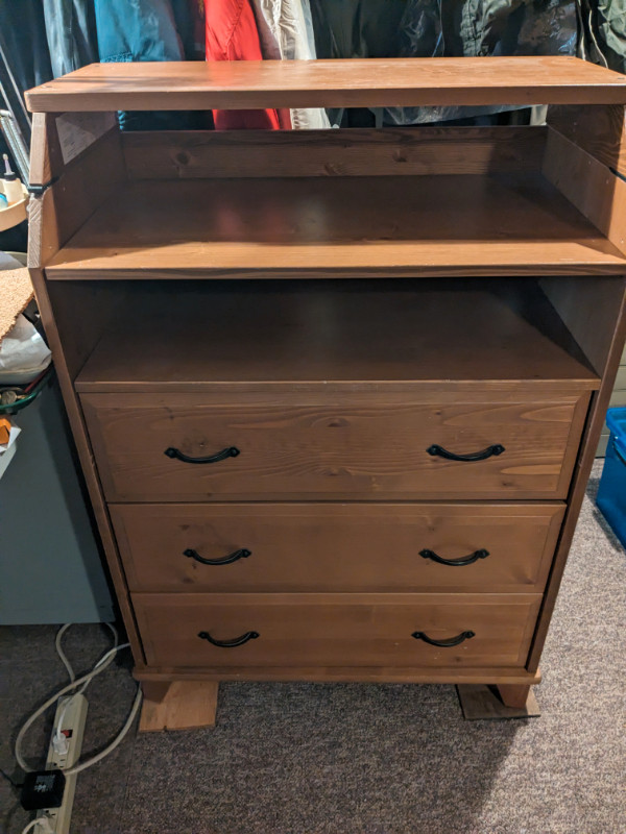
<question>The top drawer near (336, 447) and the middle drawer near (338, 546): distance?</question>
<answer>Around 19 cm</answer>
